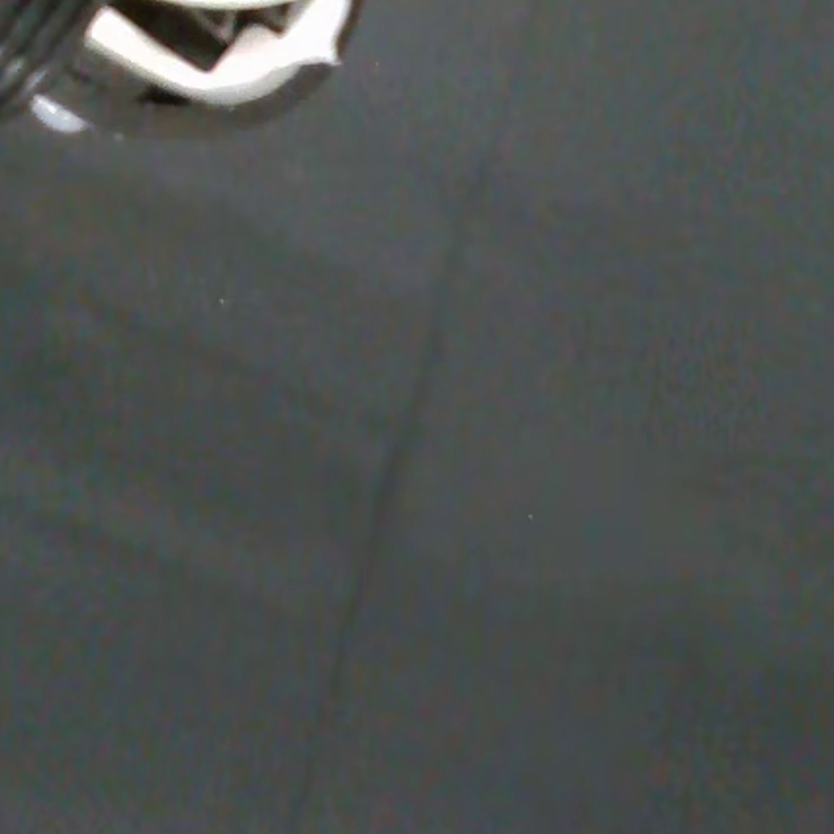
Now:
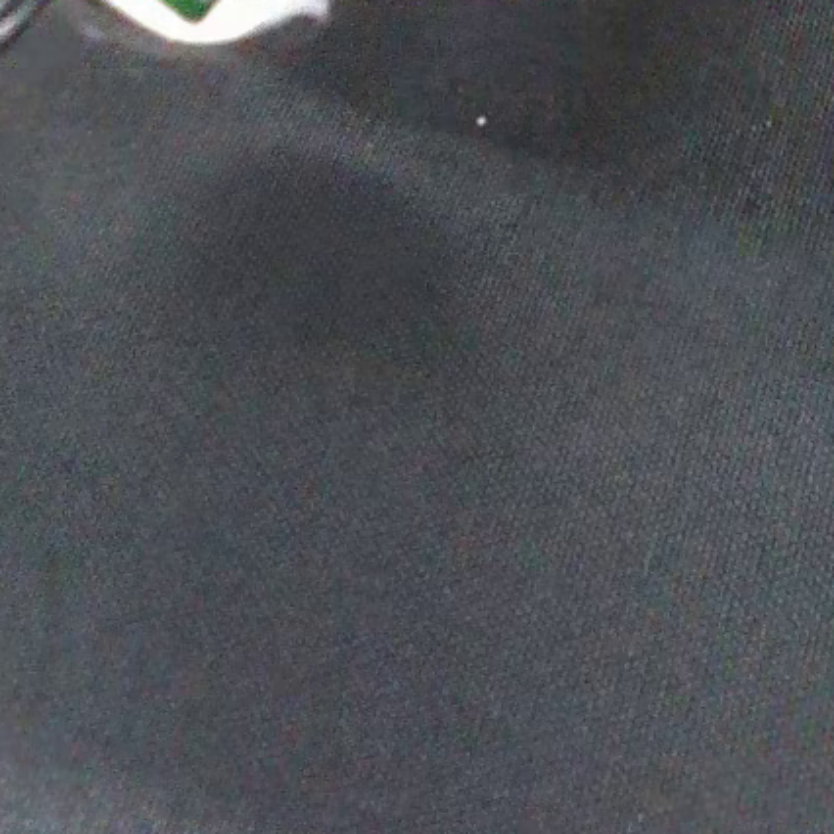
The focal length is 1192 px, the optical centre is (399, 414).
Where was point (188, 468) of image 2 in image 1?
[107, 427]
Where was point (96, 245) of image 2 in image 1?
[65, 332]
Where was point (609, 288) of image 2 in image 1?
[264, 371]
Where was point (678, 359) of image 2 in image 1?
[286, 400]
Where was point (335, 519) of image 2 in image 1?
[163, 450]
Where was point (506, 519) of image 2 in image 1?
[224, 454]
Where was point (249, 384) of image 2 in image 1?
[130, 396]
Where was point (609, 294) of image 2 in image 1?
[264, 373]
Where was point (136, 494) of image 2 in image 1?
[87, 435]
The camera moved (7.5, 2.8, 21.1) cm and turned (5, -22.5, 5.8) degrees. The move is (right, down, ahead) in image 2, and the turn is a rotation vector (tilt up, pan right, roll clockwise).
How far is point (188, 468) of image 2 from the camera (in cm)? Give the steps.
Same point in image 1: (107, 427)
Lens distortion: small
Corrected for the turn = (107, 427) rotated by (-5, 22.5, -5.8) degrees = (590, 537)
Parallax in x = 590 - 188 = 402 px
Pixels from centre = 590 - 399 = 191 px
Depth = (focal length × move right - pixels from centre × move ahead) / parallax = (1192 × 7.5 - 191 × 21.1) / 402 = (8940 - 4030.1) / 402 = 4909.9 / 402 = 12.2 cm
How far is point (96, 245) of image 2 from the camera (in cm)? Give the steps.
Same point in image 1: (65, 332)
Lens distortion: small
Corrected for the turn = (65, 332) rotated by (-5, 22.5, -5.8) degrees = (541, 448)
Parallax in x = 541 - 96 = 445 px
Pixels from centre = 541 - 399 = 142 px
Depth = (focal length × move right - pixels from centre × move ahead) / parallax = (1192 × 7.5 - 142 × 21.1) / 445 = (8940 - 2996.2) / 445 = 5943.8 / 445 = 13.4 cm
